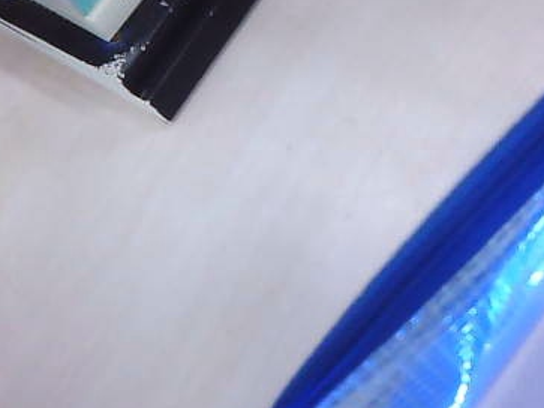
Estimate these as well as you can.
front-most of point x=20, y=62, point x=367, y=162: Point x=367, y=162.
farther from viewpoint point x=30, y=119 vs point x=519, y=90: Point x=30, y=119.
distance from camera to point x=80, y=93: 19.4 in.
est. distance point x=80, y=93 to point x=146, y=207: 4.3 in.
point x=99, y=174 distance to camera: 18.2 in.
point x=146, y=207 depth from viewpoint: 17.4 in.
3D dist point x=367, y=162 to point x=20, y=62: 11.1 in.
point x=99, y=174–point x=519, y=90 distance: 10.8 in.
